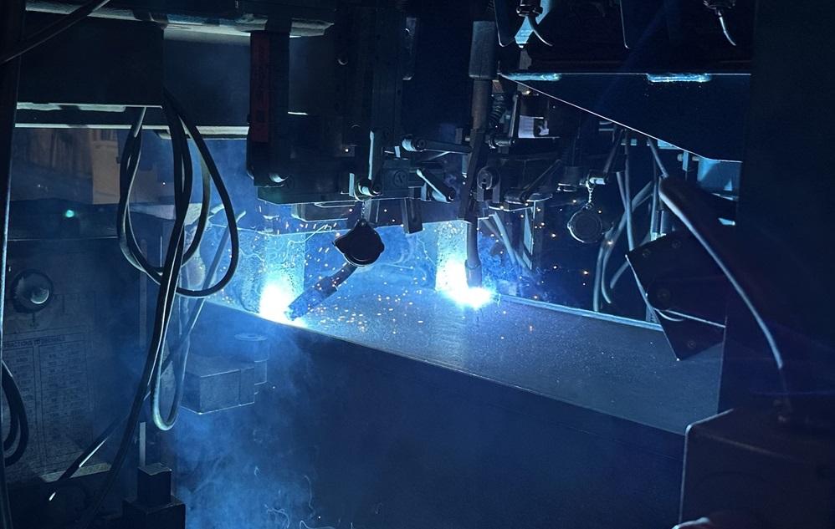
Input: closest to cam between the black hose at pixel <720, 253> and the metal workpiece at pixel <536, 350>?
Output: the black hose
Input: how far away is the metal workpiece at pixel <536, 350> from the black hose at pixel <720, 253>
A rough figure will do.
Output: 1.5 m
